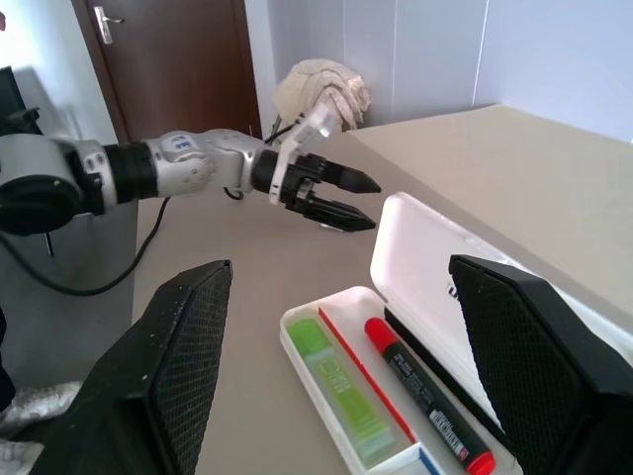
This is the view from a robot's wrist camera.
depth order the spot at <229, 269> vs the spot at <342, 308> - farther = the spot at <342, 308>
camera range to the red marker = 26 centimeters
